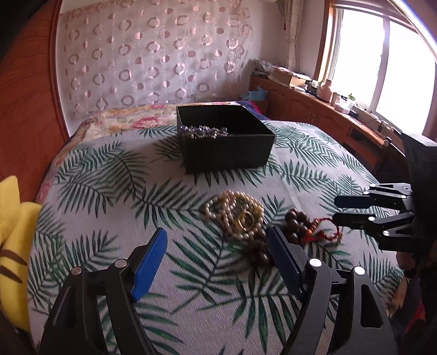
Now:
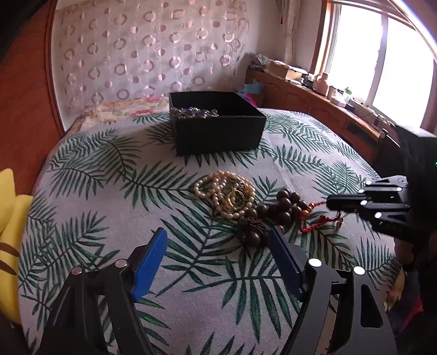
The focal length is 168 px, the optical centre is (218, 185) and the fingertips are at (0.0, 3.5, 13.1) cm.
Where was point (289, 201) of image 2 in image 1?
[296, 222]
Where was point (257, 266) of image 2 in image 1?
[265, 284]
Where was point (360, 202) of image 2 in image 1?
[368, 218]
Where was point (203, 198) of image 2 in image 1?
[214, 219]
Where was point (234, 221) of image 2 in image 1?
[244, 241]
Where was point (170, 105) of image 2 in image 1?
[178, 122]
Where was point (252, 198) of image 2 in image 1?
[261, 219]
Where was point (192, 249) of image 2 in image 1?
[204, 270]
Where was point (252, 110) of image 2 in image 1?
[261, 128]
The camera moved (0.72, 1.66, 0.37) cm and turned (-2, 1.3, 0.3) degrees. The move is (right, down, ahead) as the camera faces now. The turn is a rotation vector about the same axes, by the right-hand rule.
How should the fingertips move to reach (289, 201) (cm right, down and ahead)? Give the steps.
Same point in image 1: (296, 222)
Lens distortion: too large to triangulate
Depth by eye ~ 15.5 cm
Right of the camera ~ 7.0 cm
Down from the camera ~ 1.6 cm
Offset = (right, down, depth) - fingertips = (7.0, 1.6, 15.5) - (0.0, 3.5, 13.1) = (7.0, -1.9, 2.4) cm
Between the fingers? no
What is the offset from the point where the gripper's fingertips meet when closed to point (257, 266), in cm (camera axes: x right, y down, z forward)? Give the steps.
Same point in image 1: (265, 284)
Lens distortion: too large to triangulate
Depth by eye ~ 13.1 cm
Right of the camera ~ 3.4 cm
Down from the camera ~ 7.0 cm
Offset = (right, down, depth) - fingertips = (3.4, 7.0, 13.1) - (0.0, 3.5, 13.1) = (3.4, 3.5, 0.0) cm
Between the fingers? no
